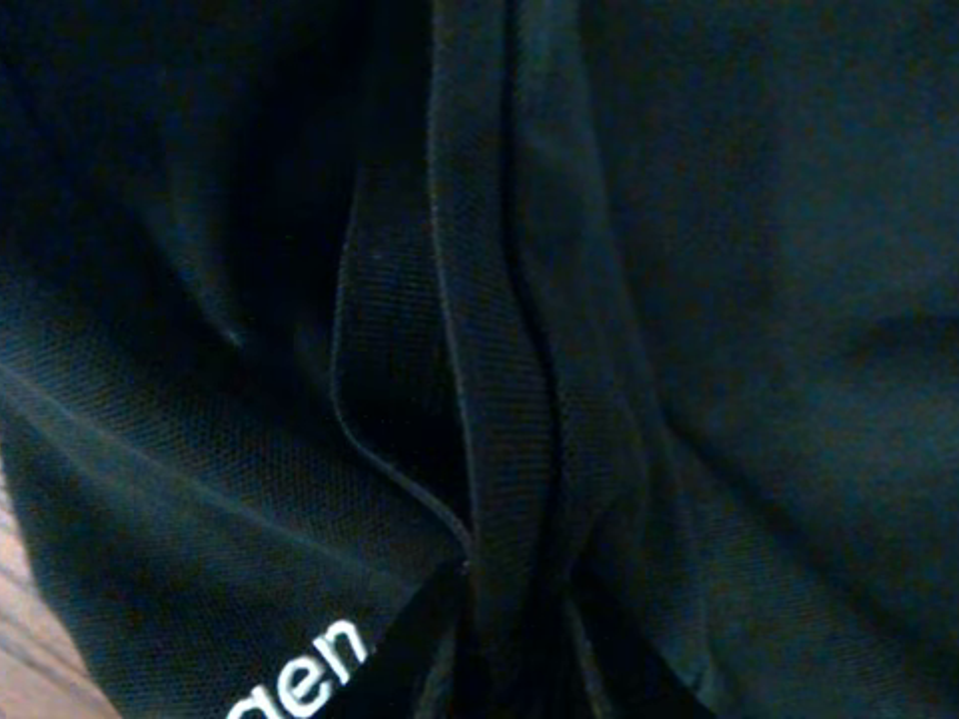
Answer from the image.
What's the forward offset of the small white logo from the fingertips along the tool axis? Reply in plain English.
In the gripper's forward direction, the gap from the tips to the small white logo measures 0.011 metres.
Need to align with the small white logo: what's my horizontal and vertical correction? Reply in plain English.
The horizontal and vertical correction to target the small white logo is 0.038 metres to the left and 0.035 metres down.
If the gripper moves 0.044 metres in the direction it points, is it still short of the black garment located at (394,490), or not? Answer yes or no.
No.
